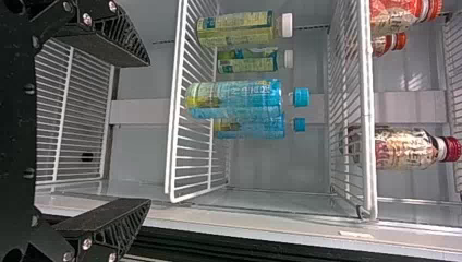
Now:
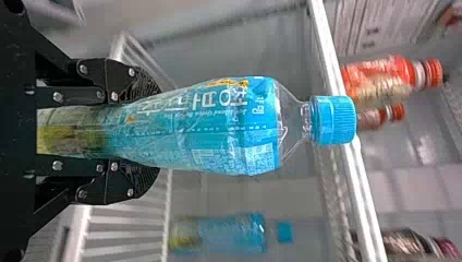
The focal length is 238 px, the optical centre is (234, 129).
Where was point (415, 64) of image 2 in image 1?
[424, 0]
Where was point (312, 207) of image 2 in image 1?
[316, 116]
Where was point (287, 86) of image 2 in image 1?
[311, 13]
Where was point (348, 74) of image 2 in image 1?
[371, 3]
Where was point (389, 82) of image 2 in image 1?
[400, 12]
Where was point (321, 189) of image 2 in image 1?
[326, 103]
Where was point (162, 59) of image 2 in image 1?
out of view
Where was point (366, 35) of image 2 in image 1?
out of view
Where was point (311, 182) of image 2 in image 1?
[318, 98]
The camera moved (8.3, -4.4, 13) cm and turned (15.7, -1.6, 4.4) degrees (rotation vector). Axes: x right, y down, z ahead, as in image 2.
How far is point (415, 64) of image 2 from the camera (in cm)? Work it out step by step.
In image 1: (424, 0)
Lens distortion: small
With the camera's turn undone = (424, 0) rotated by (-15.7, 1.6, -4.4) degrees = (407, 61)
Disparity in x = 407 - 415 = -8 px, too small to triangulate
Depth ≈ 28.6 cm
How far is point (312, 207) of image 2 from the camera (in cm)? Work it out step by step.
In image 1: (316, 116)
Lens distortion: small
With the camera's turn undone = (316, 116) rotated by (-15.7, 1.6, -4.4) degrees = (326, 175)
Disparity in y = 175 - 207 = -32 px
Pixels from centre = 175 - 129 = 46 px
Depth = (focal length * move down - pixels from centre * move ahead) / disparity = (238 * (-4.4) - 46 * 13) / (-32) = (-1047.2 - 598) / (-32) = -1645.2 / (-32) = 51.4 cm
